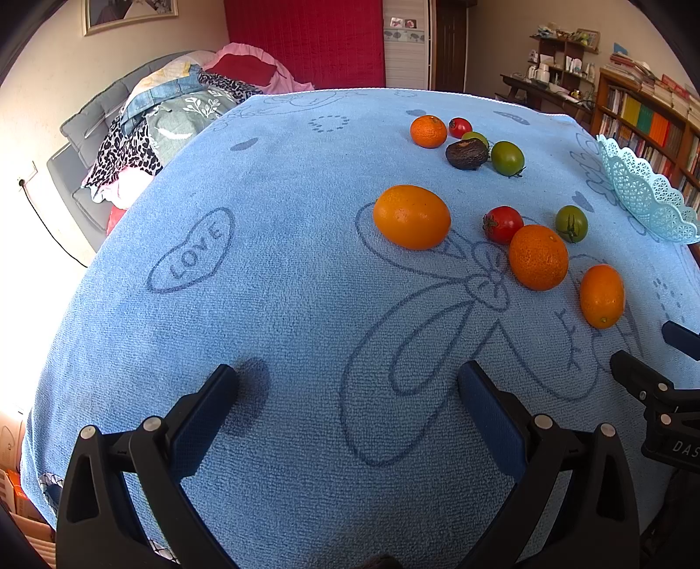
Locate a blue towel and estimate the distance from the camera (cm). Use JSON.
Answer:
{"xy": [271, 306], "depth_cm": 13.1}

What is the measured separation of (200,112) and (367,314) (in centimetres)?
103.2

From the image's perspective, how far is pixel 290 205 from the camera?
0.603 feet

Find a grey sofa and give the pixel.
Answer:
(83, 131)

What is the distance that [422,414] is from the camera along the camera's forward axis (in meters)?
0.099

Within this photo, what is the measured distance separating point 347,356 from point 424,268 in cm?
6.7

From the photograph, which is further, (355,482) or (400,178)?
(400,178)

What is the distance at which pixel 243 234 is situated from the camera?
0.551 feet

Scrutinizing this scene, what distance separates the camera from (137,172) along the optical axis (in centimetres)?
73.5

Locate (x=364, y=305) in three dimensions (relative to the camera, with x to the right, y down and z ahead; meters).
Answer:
(0.008, 0.008, 0.131)

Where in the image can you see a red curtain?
[306, 39]

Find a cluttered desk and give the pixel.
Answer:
(538, 88)

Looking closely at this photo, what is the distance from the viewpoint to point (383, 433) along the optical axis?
95mm

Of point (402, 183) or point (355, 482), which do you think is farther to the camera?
point (402, 183)

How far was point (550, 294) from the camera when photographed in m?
0.133

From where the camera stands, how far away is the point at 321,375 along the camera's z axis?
0.361 ft

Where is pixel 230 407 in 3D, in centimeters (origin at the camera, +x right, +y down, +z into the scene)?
(-4.8, 4.9, 9.7)

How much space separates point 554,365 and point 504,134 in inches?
13.17

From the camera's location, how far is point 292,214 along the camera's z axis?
17.8 centimetres

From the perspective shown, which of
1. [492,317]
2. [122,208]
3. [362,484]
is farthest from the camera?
[122,208]

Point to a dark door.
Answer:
(450, 44)

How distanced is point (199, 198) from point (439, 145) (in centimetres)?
23.7
